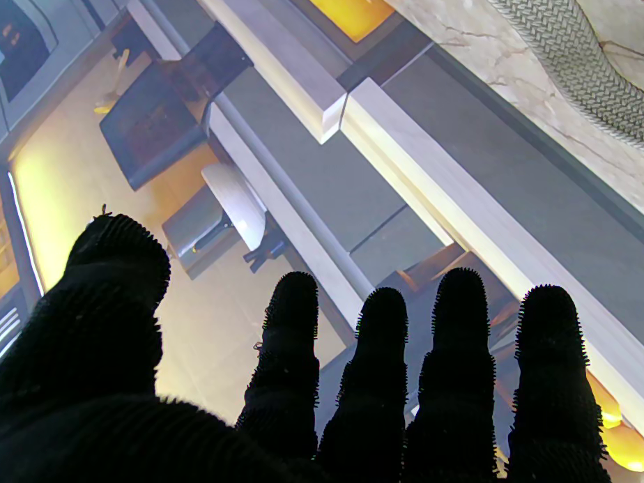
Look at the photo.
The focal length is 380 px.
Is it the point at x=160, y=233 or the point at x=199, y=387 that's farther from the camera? The point at x=160, y=233
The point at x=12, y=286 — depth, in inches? About 25.2 inches
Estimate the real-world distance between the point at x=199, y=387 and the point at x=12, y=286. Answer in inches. About 15.8 inches
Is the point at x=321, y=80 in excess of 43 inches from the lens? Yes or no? No
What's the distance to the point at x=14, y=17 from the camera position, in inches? About 33.0 inches
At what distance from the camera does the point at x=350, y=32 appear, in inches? About 19.8 inches
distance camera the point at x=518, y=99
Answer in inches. About 14.8 inches
